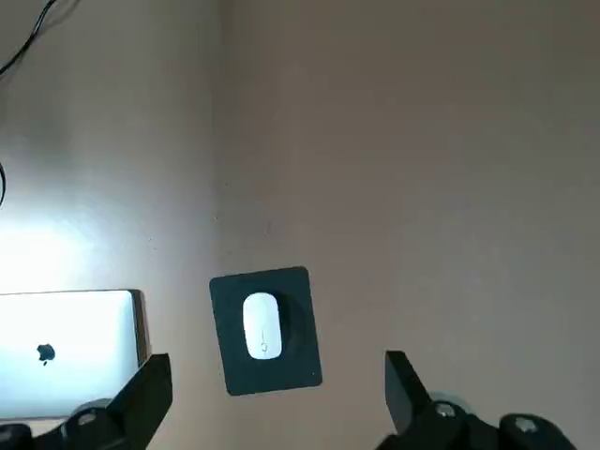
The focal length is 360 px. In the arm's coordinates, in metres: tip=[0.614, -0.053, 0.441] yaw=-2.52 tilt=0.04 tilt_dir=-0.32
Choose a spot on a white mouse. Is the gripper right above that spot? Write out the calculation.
White mouse: at (261, 309)
Going straight down, the gripper lands at: (303, 237)
Gap right in the image ≈ -0.068 m
Gap up in the image ≈ -0.115 m
Image right, in the arm's axes = (cos(yaw), sin(yaw)) = (cos(-2.52), sin(-2.52)) = (-0.813, -0.582)
Image up, in the arm's axes = (-sin(yaw), cos(yaw)) = (0.582, -0.813)
Move = gap right × image right + gap up × image up = -0.068 × (-0.813, -0.582) + (-0.115) × (0.582, -0.813) = (-0.012, 0.133) m
Goal = tip + move = (0.614, -0.053) + (-0.012, 0.133) = (0.602, 0.080) m
Length of the move = √((-0.012)² + 0.133²) = 0.134 m
Lined up (within 0.02 m)? 0.134 ≥ 0.02, so no
